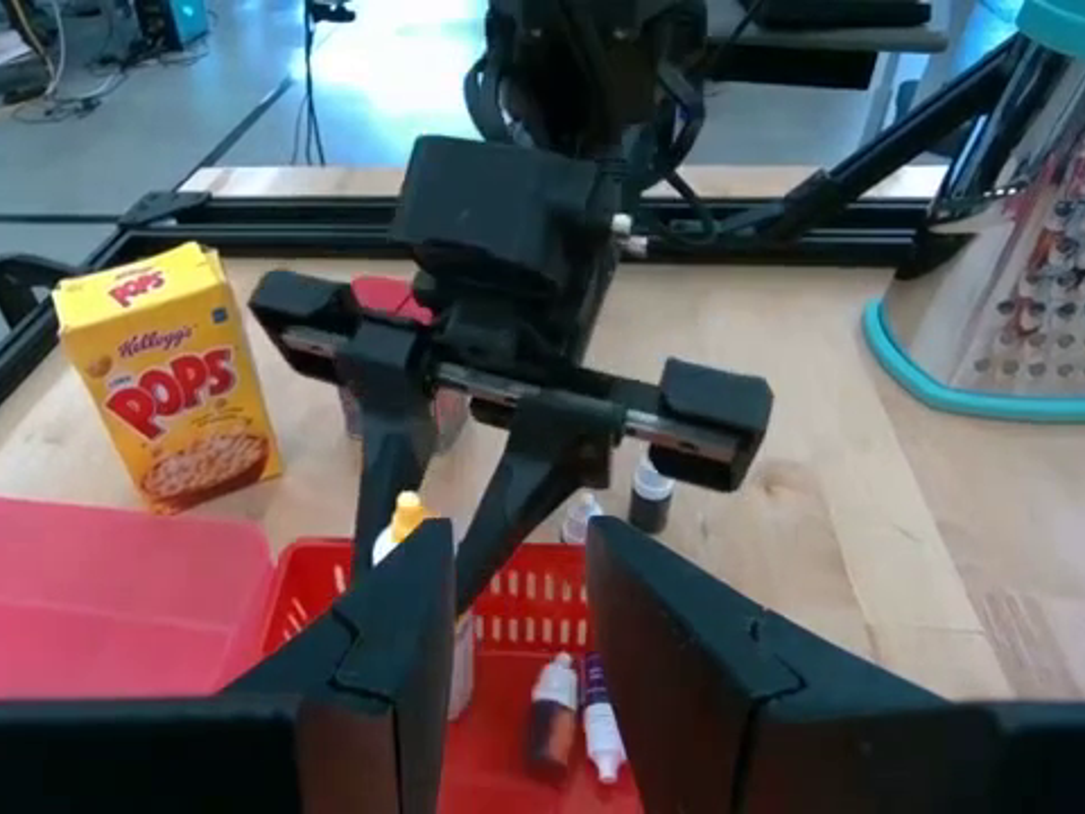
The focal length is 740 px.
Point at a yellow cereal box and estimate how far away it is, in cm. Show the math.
Pixel: (152, 335)
Edge pixels: (97, 403), (248, 357)
Size in pixels = √((248 − 97)² + (403 − 357)²) = 158 px
Actual size ≈ 6.9 cm
Depth = focal length × actual size / size in pixels = 740 × 6.9 / 158 = 32.3 cm
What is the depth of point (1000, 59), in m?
0.40
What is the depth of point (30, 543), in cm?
31.4
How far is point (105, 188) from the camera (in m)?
2.86
